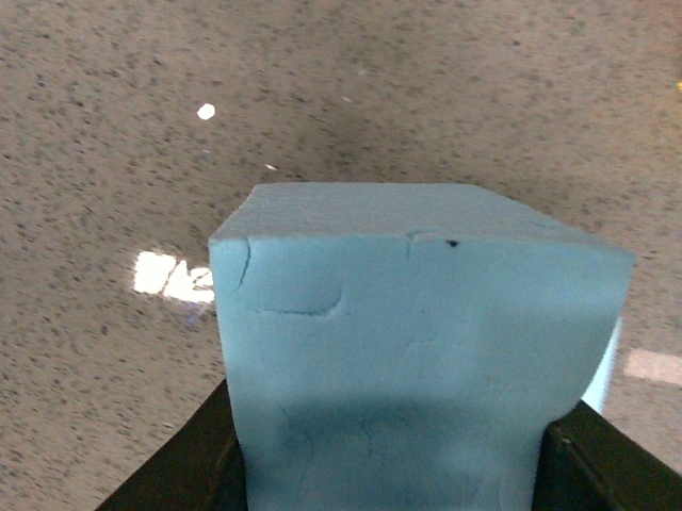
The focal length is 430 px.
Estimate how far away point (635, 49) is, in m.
0.203
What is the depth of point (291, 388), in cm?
6.4
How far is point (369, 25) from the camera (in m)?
0.181
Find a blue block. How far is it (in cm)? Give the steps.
Position in the image: (410, 327)
Edge pixels: (223, 347), (605, 347)
Size in the image = 605 − 223 = 382 px
True size ≈ 5.9 cm
Depth = focal length × true size ÷ size in the image = 430 × 5.9 ÷ 382 = 6.6 cm
